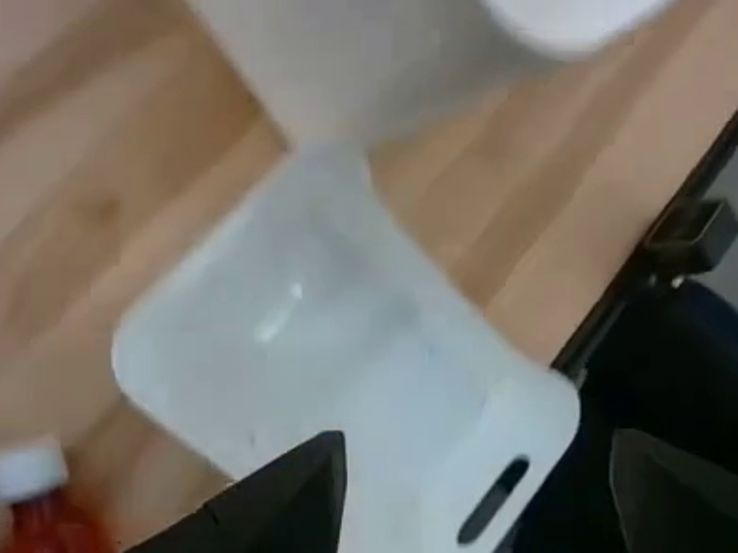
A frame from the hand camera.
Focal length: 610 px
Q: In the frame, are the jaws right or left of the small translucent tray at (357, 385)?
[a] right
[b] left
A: a
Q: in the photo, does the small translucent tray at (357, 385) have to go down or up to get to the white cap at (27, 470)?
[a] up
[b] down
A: b
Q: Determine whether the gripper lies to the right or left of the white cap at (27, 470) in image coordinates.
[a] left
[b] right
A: b
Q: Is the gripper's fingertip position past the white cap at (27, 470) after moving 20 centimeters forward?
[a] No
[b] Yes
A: b
